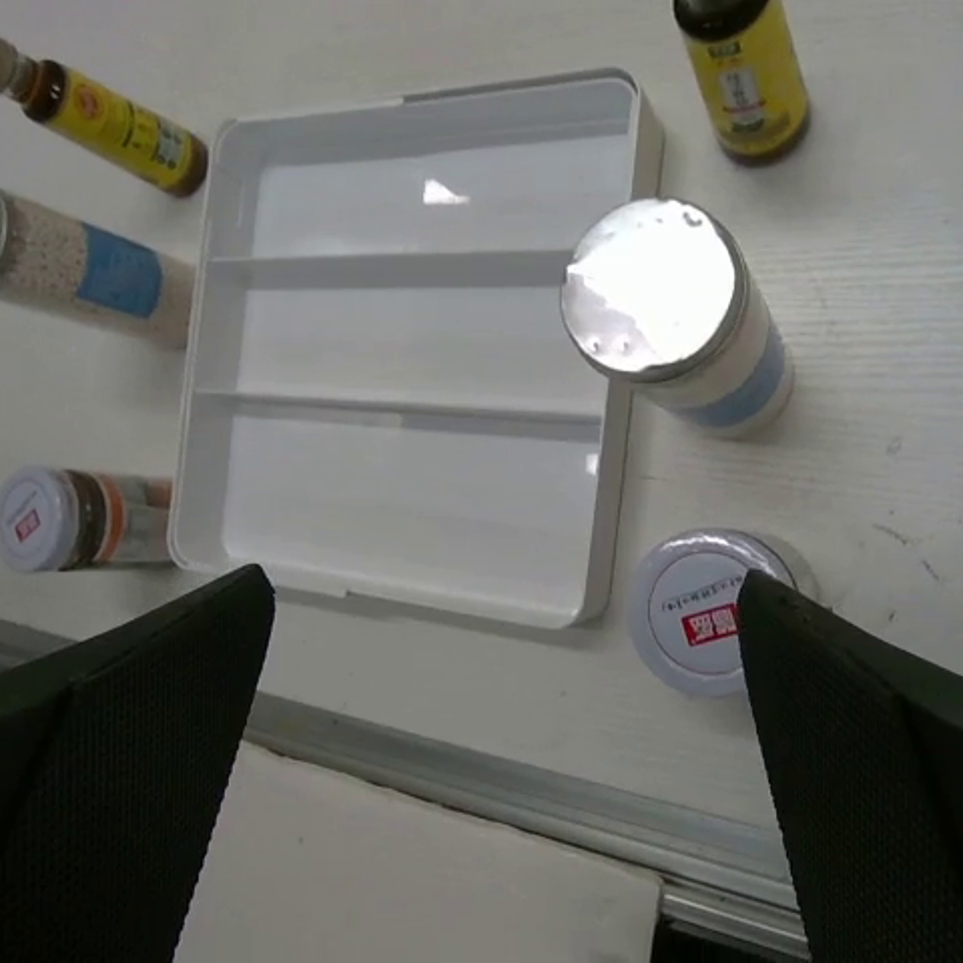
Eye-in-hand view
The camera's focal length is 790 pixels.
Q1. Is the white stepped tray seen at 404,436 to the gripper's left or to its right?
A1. Left

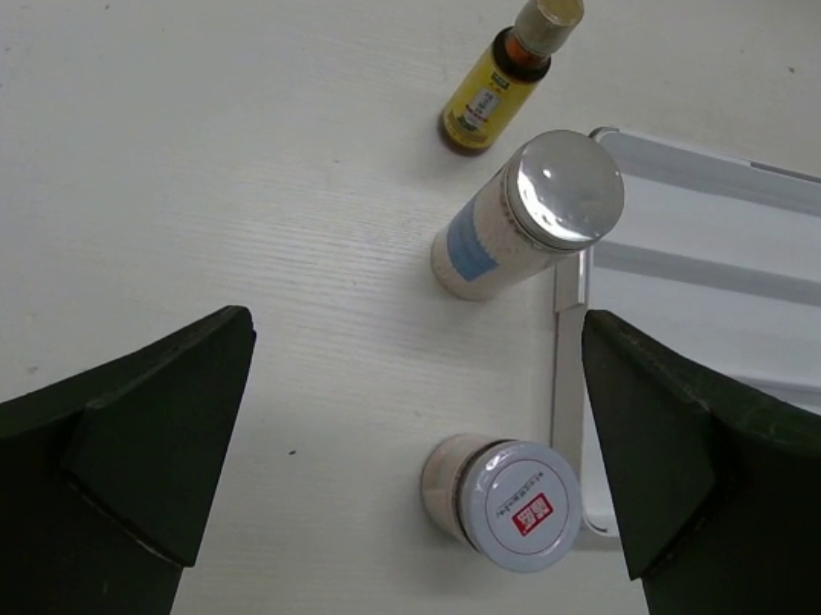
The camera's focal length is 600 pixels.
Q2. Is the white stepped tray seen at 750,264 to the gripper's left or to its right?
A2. Right

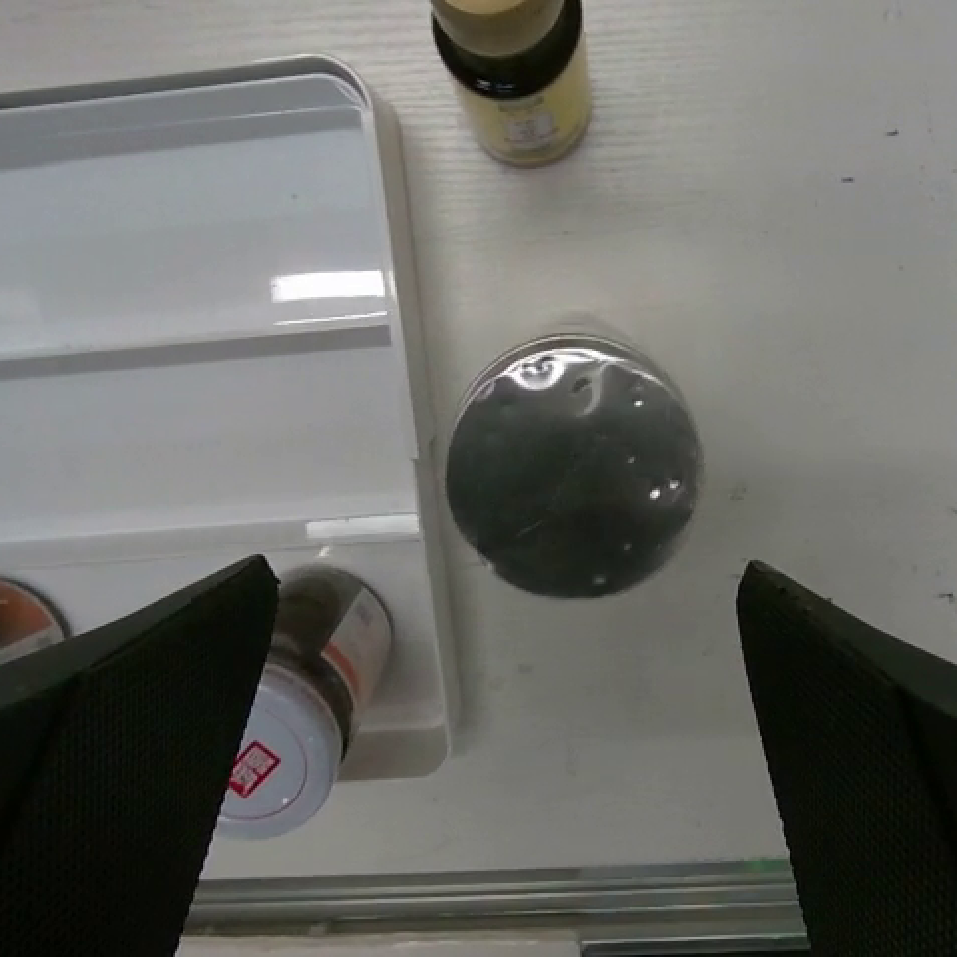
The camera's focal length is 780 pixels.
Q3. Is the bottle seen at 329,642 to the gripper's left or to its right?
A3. Left

